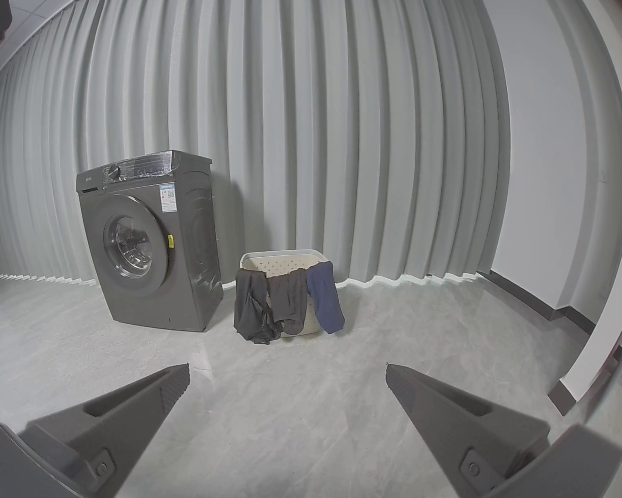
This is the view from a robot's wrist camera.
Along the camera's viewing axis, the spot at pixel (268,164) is one hundred twenty-six centimetres out.
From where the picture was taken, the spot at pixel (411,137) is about one hundred twenty-three centimetres away.
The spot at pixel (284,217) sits one hundred thirty centimetres from the camera.
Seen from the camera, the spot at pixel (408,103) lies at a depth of one hundred seventeen centimetres.
